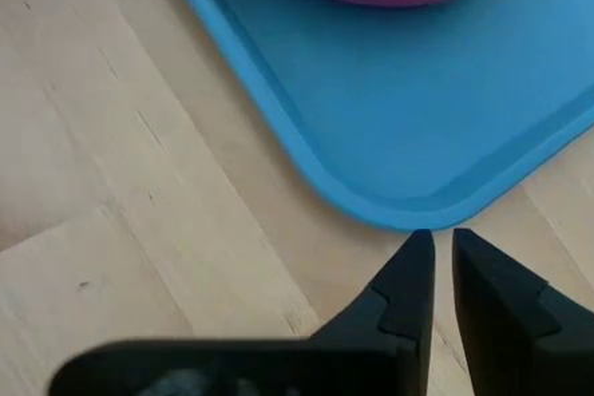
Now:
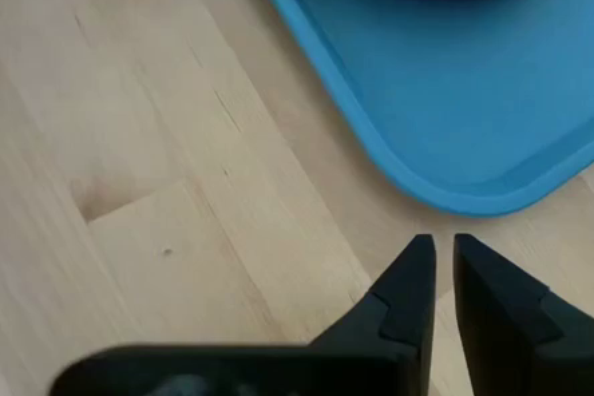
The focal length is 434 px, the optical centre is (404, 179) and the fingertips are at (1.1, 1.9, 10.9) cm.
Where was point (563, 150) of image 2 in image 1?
[502, 161]
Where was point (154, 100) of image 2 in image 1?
[67, 120]
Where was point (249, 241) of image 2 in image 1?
[177, 269]
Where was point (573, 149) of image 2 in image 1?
[513, 158]
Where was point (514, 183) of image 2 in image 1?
[454, 197]
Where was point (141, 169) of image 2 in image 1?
[52, 195]
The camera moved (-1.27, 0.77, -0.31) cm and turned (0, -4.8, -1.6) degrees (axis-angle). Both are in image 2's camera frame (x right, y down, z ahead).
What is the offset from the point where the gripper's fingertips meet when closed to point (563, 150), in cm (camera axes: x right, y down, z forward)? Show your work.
Match in image 1: (502, 161)
Lens distortion: small
Without the rotation = (502, 161) rotated by (0, 4.8, 1.6) degrees = (542, 164)
Shift in x = 542 − 563 = -21 px
Pixels from centre = 542 − 404 = 138 px
Depth = (focal length × move right − pixels from centre × move ahead) ÷ shift = (434 × (-1.27) − 138 × (-0.31)) ÷ (-21) = (-551.18 − (-42.78)) ÷ (-21) = -508.4 ÷ (-21) = 24.2 cm
Right of the camera = (x − centre x) × depth ÷ focal length = (563 − 404) × 24.2 ÷ 434 = 8.9 cm
Down from the camera = (y − centre y) × depth ÷ focal length = (150 − 179) × 24.2 ÷ 434 = -1.6 cm
From the fingertips = (right, down, depth) − fingertips = (8.9, -1.6, 24.2) − (1.1, 1.9, 10.9) = (7.8, -3.5, 13.3) cm
If I closed now, would that point be between the fingertips? no
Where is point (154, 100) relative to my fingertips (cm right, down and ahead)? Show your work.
Match in image 1: (67, 120)
Lens distortion: small
Without the rotation = (67, 120) rotated by (0, 4.8, 1.6) degrees = (123, 115)
Shift in x = 123 − 154 = -31 px
Pixels from centre = 123 − 404 = -281 px
Depth = (focal length × move right − pixels from centre × move ahead) ÷ shift = (434 × (-1.27) − (-281) × (-0.31)) ÷ (-31) = (-551.18 − 87.11) ÷ (-31) = -638.29 ÷ (-31) = 20.6 cm
Right of the camera = (x − centre x) × depth ÷ focal length = (154 − 404) × 20.6 ÷ 434 = -11.9 cm
Down from the camera = (y − centre y) × depth ÷ focal length = (100 − 179) × 20.6 ÷ 434 = -3.7 cm
From the fingertips = (right, down, depth) − fingertips = (-11.9, -3.7, 20.6) − (1.1, 1.9, 10.9) = (-13.0, -5.6, 9.7) cm
If I closed now, would that point be between the fingertips? no
